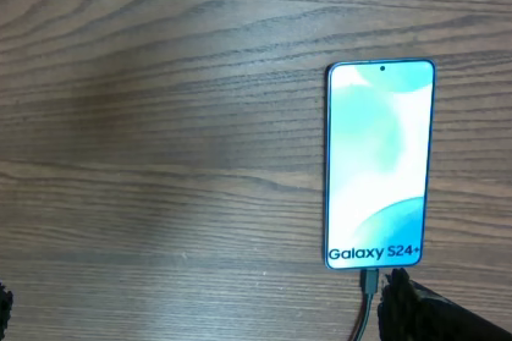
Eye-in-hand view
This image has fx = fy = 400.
Robot, how far are your fingertips from the phone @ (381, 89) in centimetres? -> 23.6 cm
